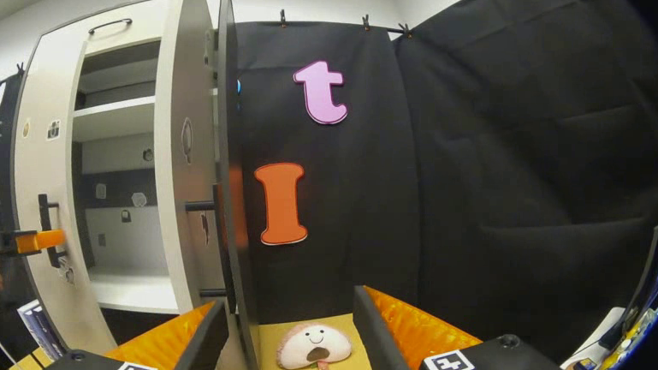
**Question:** Give me the range from the camera to the surface at (204, 86). In millimeters, please. Tell me briefly.
**Answer:** Roughly 363 mm.

**Question:** The surface at (117, 164) — depth (millimeters)? Answer in a sentence.
**Answer:** I'd say 636 mm.

**Question:** Checking: how far is the surface at (397, 271) from my camera right now (millimeters)? Answer in a sentence.
**Answer:** That's 1006 mm.

**Question:** How much distance lies between the surface at (186, 98) and the surface at (117, 164), point to point (millimeters)? Tell me briefly.
**Answer:** Just about 612 mm.

**Question:** Judging from the image, how far is the surface at (231, 169) from the surface at (204, 86) (millimeters)? Tell me briefly.
**Answer:** Straight line: 177 mm.

**Question:** The surface at (186, 98) is how far from the camera (millimeters)? Tell me briefly.
**Answer:** 249 mm.

**Question:** Would you say the surface at (167, 44) lies more than 90 mm from where the camera is?
**Answer:** yes

**Question:** what depth is the surface at (231, 169) at
In millimeters, please. Answer in a sentence.
**Answer:** The camera is 469 mm from the surface at (231, 169).

